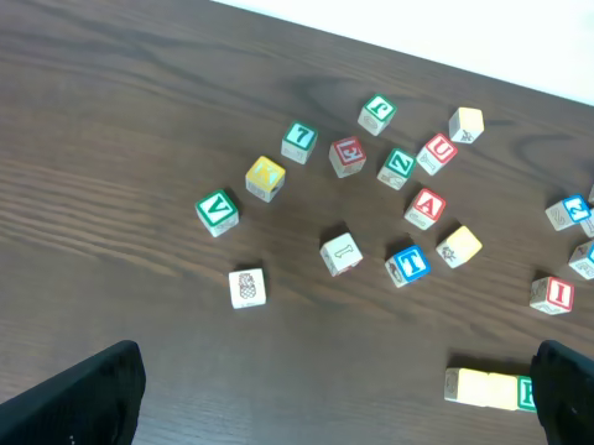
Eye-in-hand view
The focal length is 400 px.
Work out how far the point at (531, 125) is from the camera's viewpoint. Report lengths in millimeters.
508 mm.
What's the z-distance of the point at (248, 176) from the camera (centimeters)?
41.2 cm.
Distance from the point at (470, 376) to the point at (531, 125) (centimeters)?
34.5 cm.
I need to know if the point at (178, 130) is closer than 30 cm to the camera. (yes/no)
No.
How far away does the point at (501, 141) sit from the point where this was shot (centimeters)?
49.4 cm.
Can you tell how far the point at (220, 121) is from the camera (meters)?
0.465 m.
